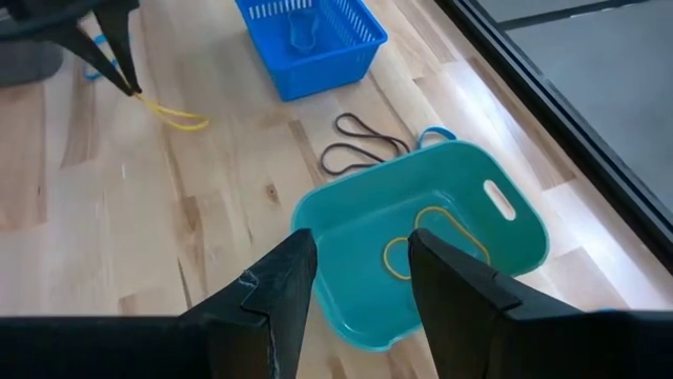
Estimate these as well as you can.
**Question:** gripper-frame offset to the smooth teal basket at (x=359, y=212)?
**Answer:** 0.8 centimetres right; 5.6 centimetres down; 14.9 centimetres forward

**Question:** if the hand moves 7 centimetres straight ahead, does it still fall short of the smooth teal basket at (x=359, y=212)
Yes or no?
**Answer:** yes

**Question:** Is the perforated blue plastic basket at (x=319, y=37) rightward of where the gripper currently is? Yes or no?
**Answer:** no

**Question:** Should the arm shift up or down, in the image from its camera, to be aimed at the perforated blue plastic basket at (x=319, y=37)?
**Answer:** up

